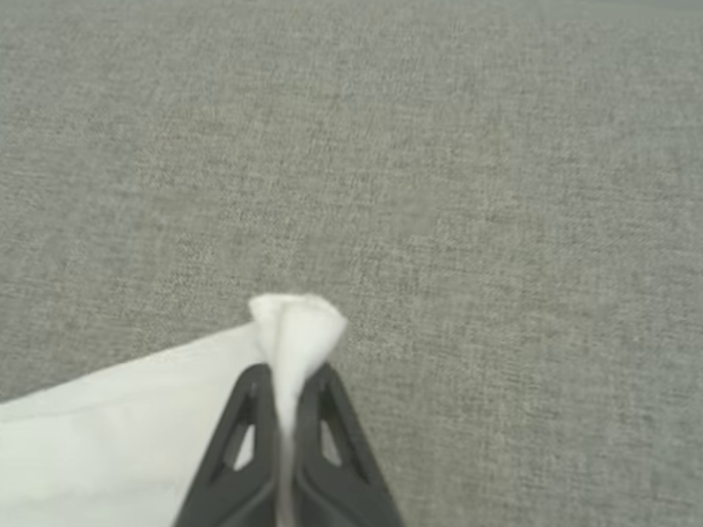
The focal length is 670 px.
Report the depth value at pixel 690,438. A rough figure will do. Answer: ~0.16 meters
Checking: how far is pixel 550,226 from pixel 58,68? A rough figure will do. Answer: ~0.16 meters
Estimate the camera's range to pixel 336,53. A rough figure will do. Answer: ~0.23 meters
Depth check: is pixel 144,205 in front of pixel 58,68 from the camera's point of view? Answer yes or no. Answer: Yes
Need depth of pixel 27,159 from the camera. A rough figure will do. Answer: ~0.20 meters
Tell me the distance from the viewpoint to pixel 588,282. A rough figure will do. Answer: ~0.18 meters
